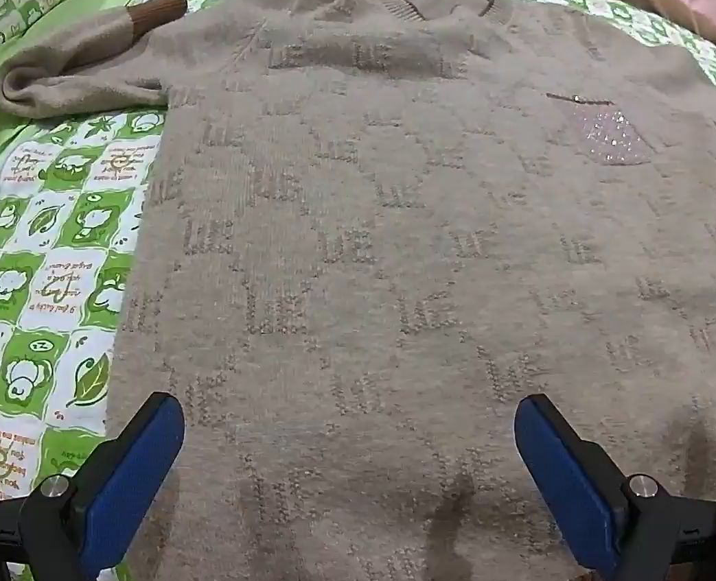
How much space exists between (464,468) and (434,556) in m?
0.033

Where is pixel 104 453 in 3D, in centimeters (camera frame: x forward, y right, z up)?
(7.7, -5.6, -3.7)

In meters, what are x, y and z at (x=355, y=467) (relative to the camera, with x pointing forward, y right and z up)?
(0.136, -0.001, -0.061)

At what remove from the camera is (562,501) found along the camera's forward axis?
8.3 centimetres

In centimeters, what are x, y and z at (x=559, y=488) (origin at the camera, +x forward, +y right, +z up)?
(8.6, 4.8, -4.8)

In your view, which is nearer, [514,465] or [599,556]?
[599,556]

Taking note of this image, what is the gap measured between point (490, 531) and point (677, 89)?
43.3cm

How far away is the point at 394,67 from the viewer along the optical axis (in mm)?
274

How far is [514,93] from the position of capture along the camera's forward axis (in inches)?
10.72

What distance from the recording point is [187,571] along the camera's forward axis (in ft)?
0.374

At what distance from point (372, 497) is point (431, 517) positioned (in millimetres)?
22

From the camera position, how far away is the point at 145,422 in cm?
9.2

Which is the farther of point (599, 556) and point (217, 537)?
point (217, 537)

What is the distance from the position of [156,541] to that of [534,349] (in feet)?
0.541

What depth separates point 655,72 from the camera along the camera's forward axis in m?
0.316

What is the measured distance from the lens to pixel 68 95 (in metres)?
0.257

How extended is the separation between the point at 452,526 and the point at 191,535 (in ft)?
0.295

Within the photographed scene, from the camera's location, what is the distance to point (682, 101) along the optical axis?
292 mm

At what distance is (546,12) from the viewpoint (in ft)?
1.172
